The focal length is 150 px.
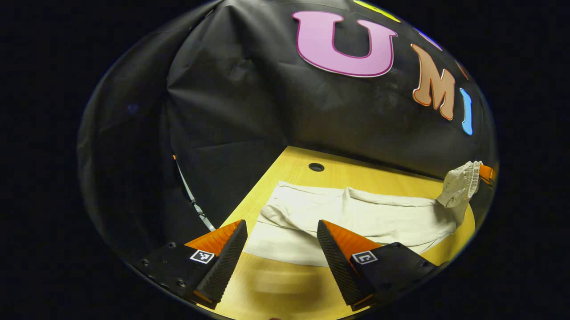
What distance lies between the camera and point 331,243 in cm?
9.6

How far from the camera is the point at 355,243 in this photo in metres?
0.086

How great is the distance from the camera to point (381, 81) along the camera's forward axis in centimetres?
24.0

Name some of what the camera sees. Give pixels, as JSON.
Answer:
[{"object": "wooden table", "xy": [285, 289]}]

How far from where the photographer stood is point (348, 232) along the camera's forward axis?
0.106 meters

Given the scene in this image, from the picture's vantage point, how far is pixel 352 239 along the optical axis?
9.3 centimetres

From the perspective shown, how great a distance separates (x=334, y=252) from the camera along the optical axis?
83mm

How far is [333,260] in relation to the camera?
8.2 centimetres

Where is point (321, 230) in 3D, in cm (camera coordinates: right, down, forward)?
(3.9, 8.1, 13.0)

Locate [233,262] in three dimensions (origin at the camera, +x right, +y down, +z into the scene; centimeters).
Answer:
(-4.3, 9.4, 8.4)

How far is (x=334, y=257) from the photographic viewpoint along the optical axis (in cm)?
8.2
